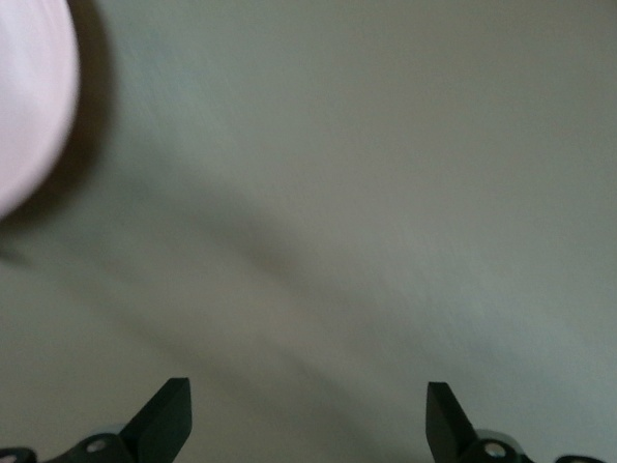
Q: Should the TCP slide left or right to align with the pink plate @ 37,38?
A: left
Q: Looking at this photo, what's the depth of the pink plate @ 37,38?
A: 0.210 m
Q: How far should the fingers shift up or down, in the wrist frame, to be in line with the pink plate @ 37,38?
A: up: 0.170 m
